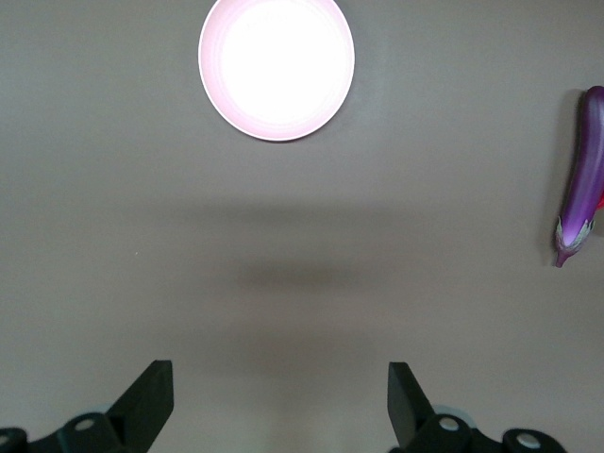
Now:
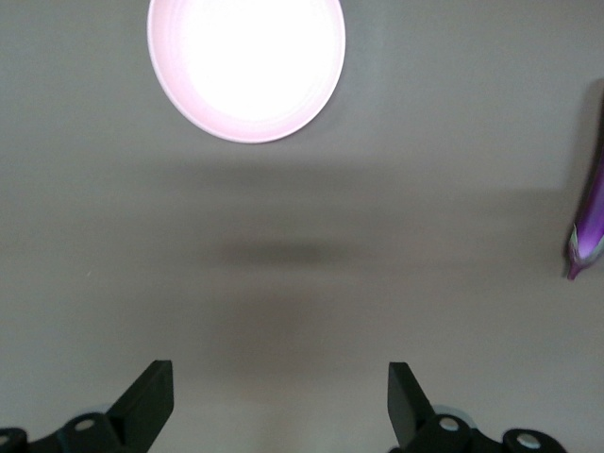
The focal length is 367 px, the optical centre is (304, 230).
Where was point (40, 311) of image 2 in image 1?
[92, 285]
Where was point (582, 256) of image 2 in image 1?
[567, 244]
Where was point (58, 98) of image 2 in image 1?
[122, 105]
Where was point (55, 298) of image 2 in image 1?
[105, 274]
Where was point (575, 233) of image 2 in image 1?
[559, 224]
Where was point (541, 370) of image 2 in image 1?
[536, 356]
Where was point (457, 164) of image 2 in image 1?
[451, 162]
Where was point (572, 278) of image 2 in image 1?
[560, 266]
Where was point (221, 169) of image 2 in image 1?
[250, 164]
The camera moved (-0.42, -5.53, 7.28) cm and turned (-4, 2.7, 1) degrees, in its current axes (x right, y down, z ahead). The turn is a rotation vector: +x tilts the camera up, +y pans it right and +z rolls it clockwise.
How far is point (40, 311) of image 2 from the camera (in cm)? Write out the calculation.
In image 1: (92, 285)
Lens distortion: small
Corrected for the turn = (92, 285) rotated by (4, -2.7, -1) degrees = (71, 264)
Shift in y = 264 - 311 = -47 px
Pixels from centre = 264 - 230 = 34 px
Depth = (focal length · move down - pixels from centre · move ahead) / shift = (367 · (-5.53) - 34 · 7.28) / (-47) = (-2029.51 - 247.52) / (-47) = -2277.03 / (-47) = 48.4 cm
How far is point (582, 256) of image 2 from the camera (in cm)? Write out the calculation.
In image 1: (567, 244)
Lens distortion: small
Corrected for the turn = (567, 244) rotated by (4, -2.7, -1) degrees = (542, 214)
Shift in y = 214 - 256 = -42 px
Pixels from centre = 214 - 230 = -16 px
Depth = (focal length · move down - pixels from centre · move ahead) / shift = (367 · (-5.53) - (-16) · 7.28) / (-42) = (-2029.51 - (-116.48)) / (-42) = -1913.03 / (-42) = 45.5 cm
